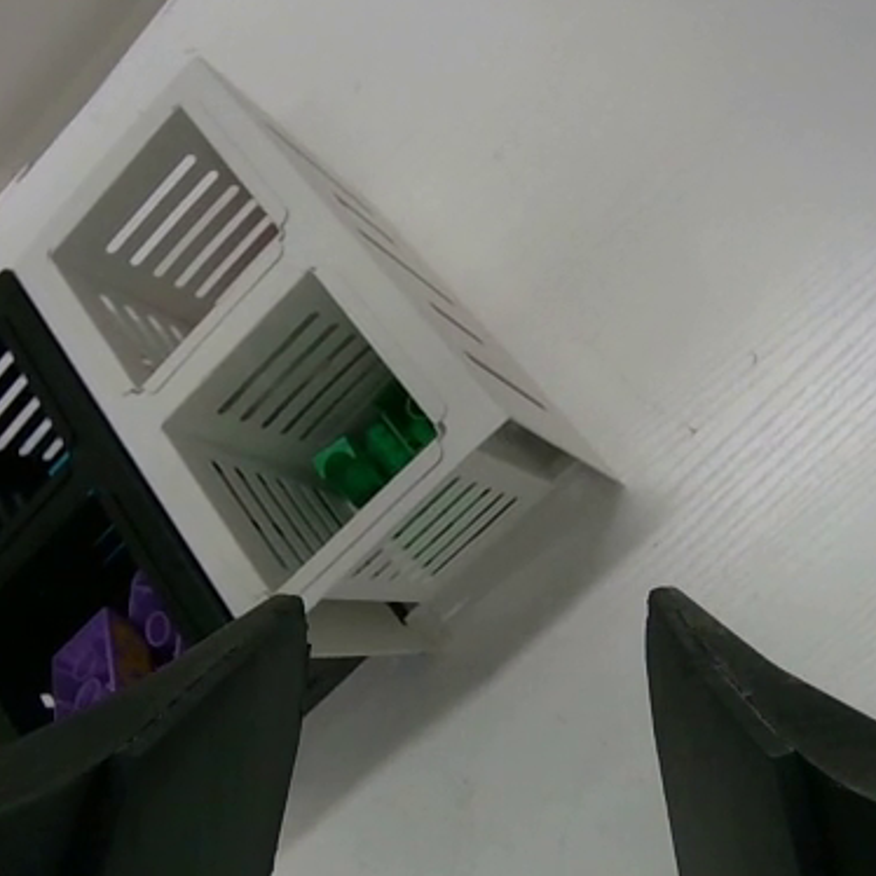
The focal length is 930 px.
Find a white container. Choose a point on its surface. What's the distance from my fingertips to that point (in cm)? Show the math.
Where the fingertips would meet: at (475, 611), depth ≈ 14.9 cm
White container: at (282, 291), depth ≈ 29.7 cm
Ahead = object depth − fingertip depth = 29.7 − 14.9 = 14.8 cm
Right of the fingertips ≈ -6.7 cm
Down from the fingertips ≈ -8.3 cm
Total distance = √(ahead² + right² + down²) = √(14.8² + (-6.7)² + (-8.3)²) = 18.2 cm
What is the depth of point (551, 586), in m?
0.387
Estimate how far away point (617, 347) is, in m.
0.390
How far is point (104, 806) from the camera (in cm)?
7.5
